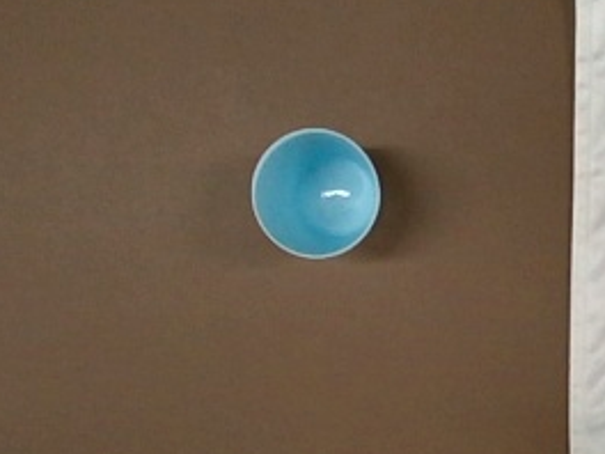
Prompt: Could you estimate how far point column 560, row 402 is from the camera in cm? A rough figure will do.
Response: 59

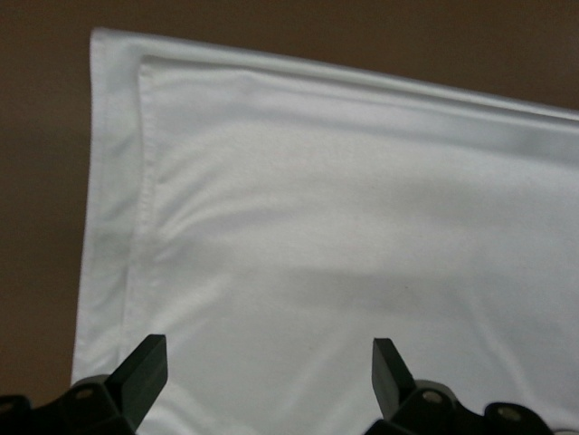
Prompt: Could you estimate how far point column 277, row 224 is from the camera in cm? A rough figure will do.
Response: 30

